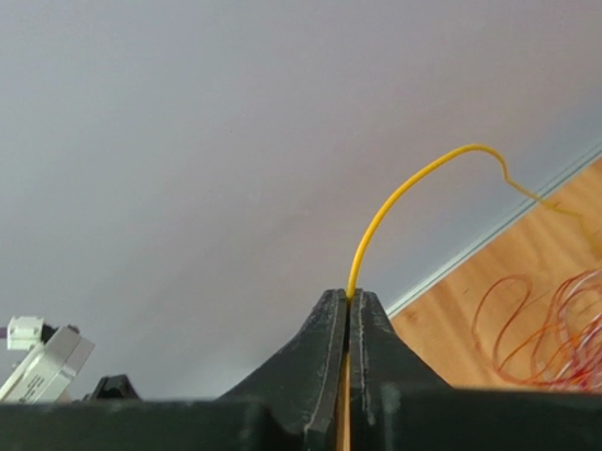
Q: distance camera point (520,115)
Reply in plain English.
A: It's roughly 0.641 m from the lens.
Q: distance camera point (20,313)
Reply in plain English.
A: It's roughly 0.661 m from the lens.
Q: distance camera point (205,283)
Reply in plain English.
A: It's roughly 0.692 m from the lens.
Q: distance camera point (255,137)
Reply in plain English.
A: It's roughly 0.596 m from the lens.
Q: distance camera point (222,252)
Reply in plain English.
A: It's roughly 0.671 m from the lens.
Q: distance camera point (48,373)
Reply in plain English.
A: It's roughly 0.310 m from the lens.
Q: Depth estimate for point (453,350), please. Reply in plain English.
A: About 0.615 m.
